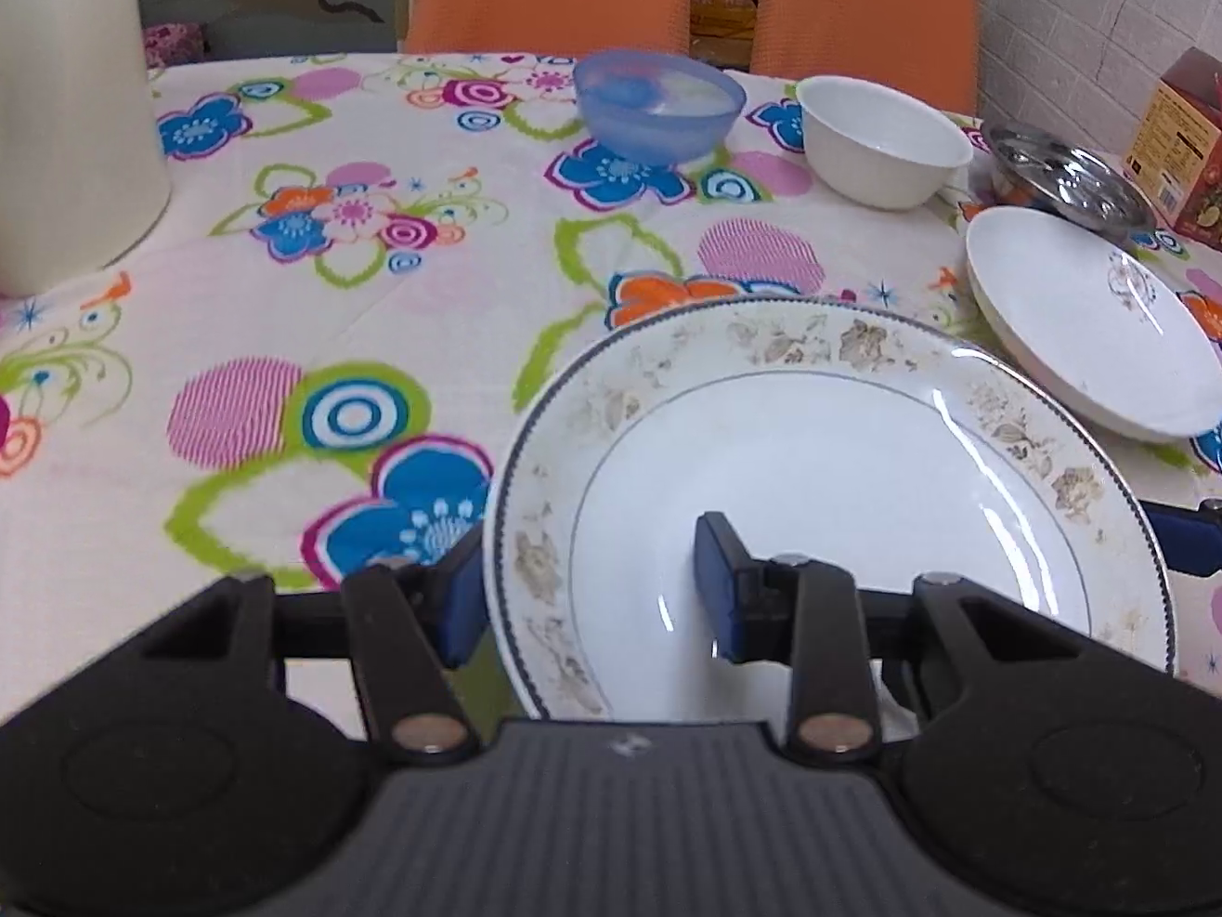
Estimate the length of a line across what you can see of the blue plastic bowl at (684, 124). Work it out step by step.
Physical span ≈ 8.6 cm
Opposite edges: (578, 99), (734, 120)
Span in the image = √((734 - 578)² + (120 - 99)²) = 157 px
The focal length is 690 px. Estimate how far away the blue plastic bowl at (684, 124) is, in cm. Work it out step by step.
Depth = focal length · physical span / span in the image = 690 · 8.6 / 157 = 37.8 cm
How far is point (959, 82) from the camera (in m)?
0.935
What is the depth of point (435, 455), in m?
0.229
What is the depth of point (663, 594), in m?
0.155
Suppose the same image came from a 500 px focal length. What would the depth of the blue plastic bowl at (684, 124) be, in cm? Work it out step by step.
Depth = focal length · physical span / span in the image = 500 · 8.6 / 157 = 27.4 cm
